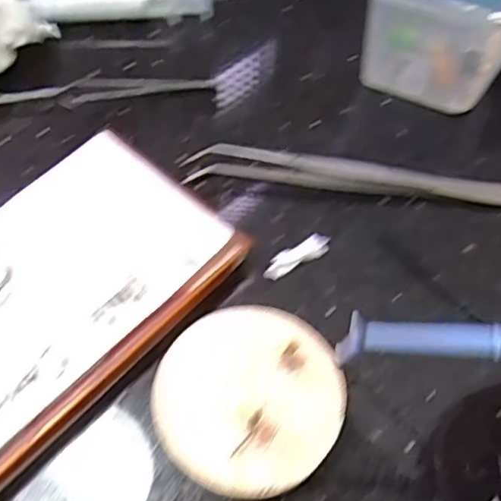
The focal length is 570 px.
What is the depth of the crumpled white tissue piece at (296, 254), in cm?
25.1
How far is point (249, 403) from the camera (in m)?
0.21
